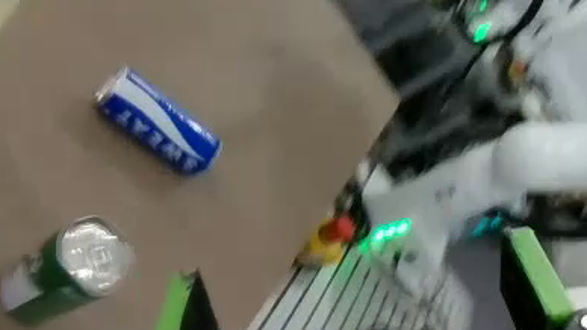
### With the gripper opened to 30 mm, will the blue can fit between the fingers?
No.

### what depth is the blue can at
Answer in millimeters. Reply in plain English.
The range from the camera to the blue can is 525 mm.

